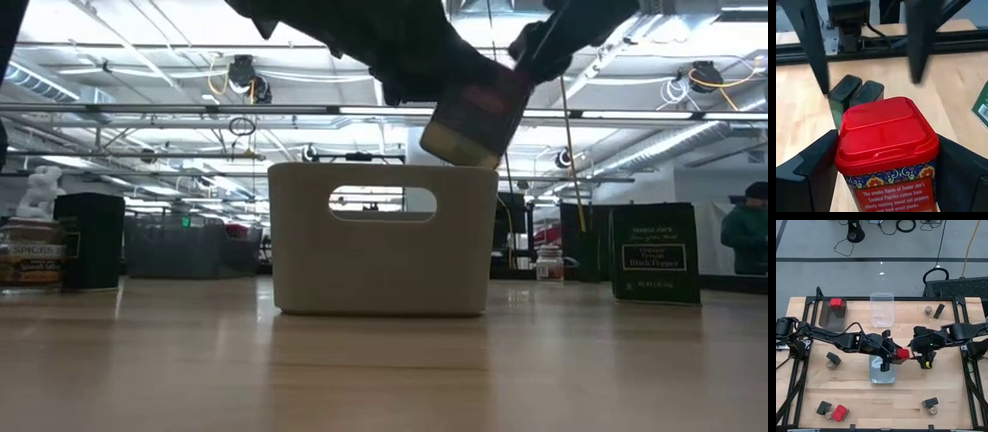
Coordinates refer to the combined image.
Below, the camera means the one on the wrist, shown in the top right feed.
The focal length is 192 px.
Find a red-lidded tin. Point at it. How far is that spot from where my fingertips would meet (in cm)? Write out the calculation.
Where the fingertips would meet: at (879, 141), depth: about 11.0 cm
Red-lidded tin: at (886, 156), depth: about 7.9 cm
Ahead = object depth - fingertip depth = 7.9 - 11.0 = -3.1 cm
Right of the fingertips: about 0.0 cm
Down from the fingertips: about 0.1 cm
Distance = sqrt(ahead^2 + right^2 + down^2) = sqrt((-3.1)^2 + 0.0^2 + 0.1^2) = 3.1 cm
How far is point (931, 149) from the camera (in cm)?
7.7
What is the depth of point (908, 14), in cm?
13.1
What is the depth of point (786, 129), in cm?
34.2
